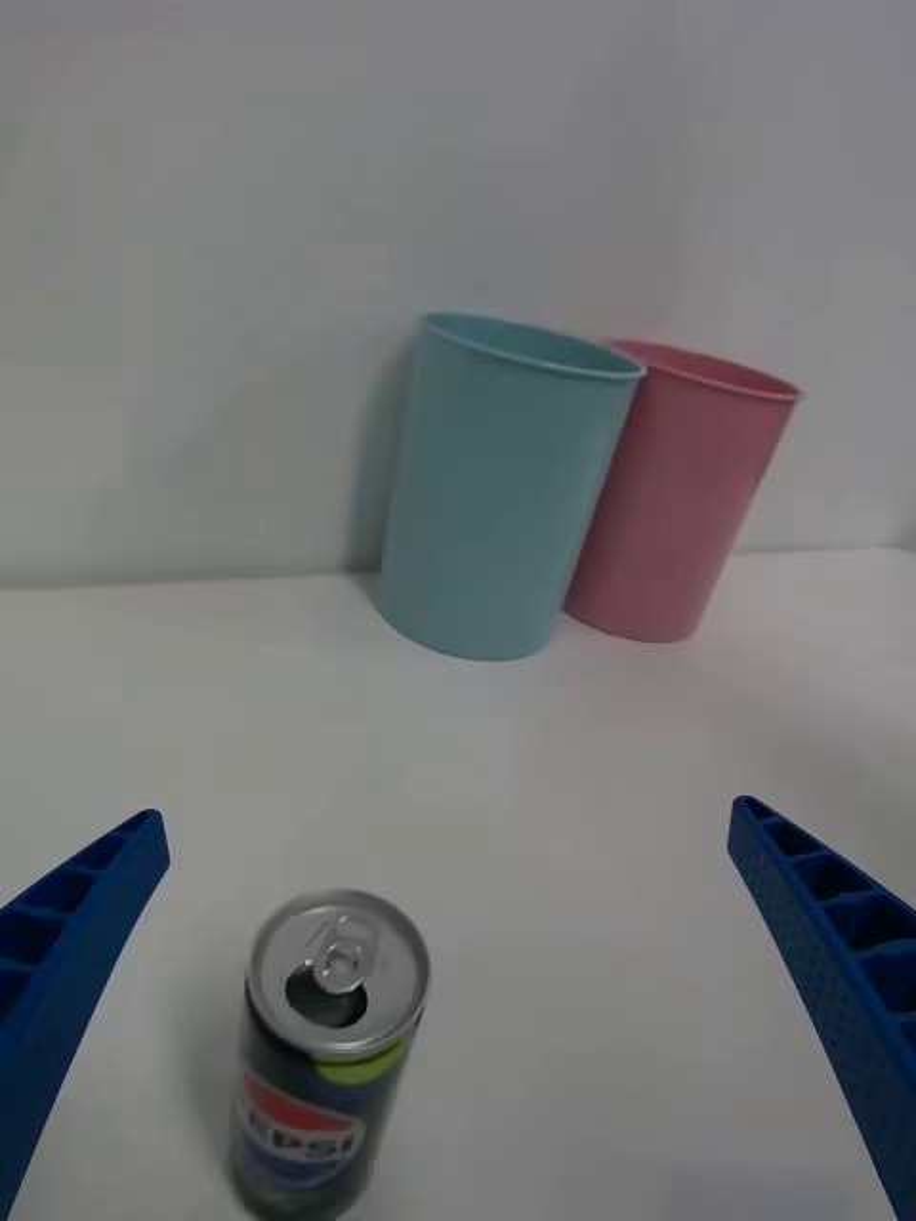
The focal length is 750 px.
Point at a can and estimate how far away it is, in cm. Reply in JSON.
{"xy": [333, 1012], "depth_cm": 20.5}
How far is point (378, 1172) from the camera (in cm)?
25.6
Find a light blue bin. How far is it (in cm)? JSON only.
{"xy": [504, 460], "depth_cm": 48.9}
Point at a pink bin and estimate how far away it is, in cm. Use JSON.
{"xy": [687, 460], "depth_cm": 56.7}
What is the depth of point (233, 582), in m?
0.599
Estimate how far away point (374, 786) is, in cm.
42.4
